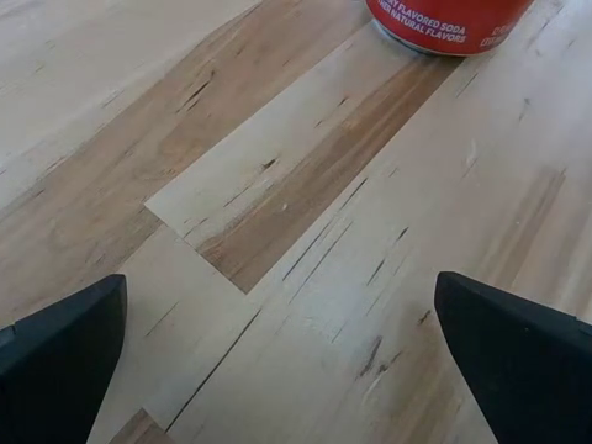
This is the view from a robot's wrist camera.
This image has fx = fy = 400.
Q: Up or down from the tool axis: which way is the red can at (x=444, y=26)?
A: Up.
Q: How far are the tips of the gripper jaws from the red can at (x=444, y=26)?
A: Approximately 12.8 centimeters.
